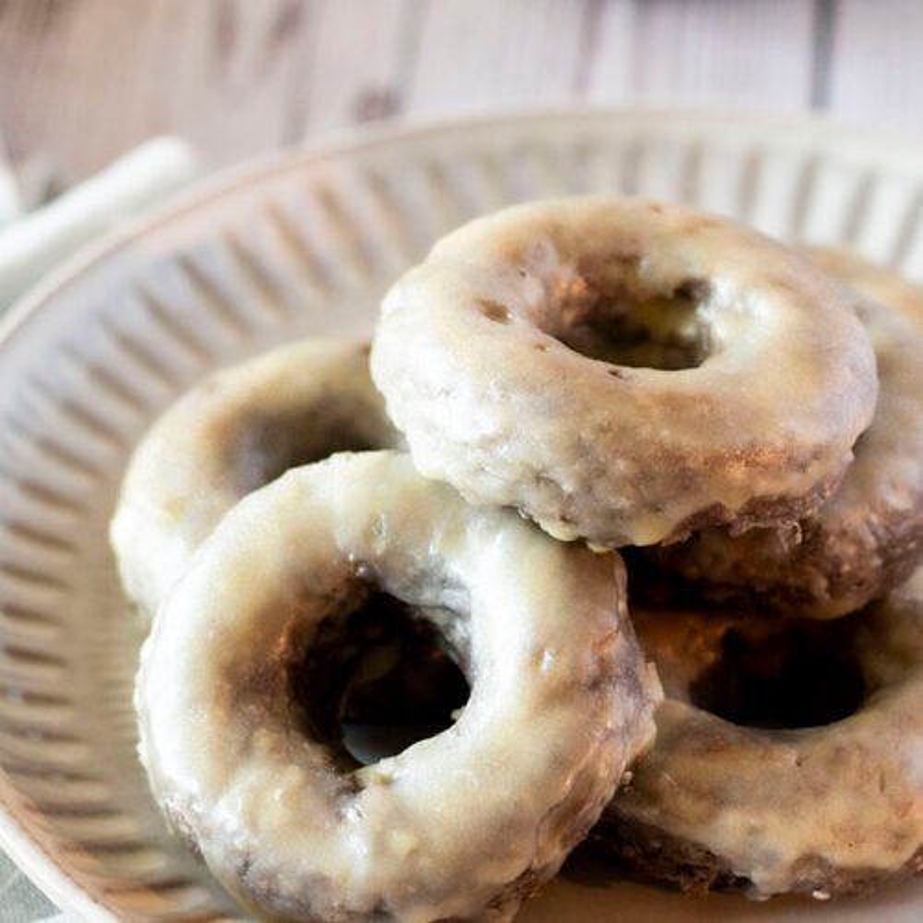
range to the doughnut located at (626, 371) (centimetres) ... 32
approx. length of the doughnut located at (626, 371) (centimetres) ... 7
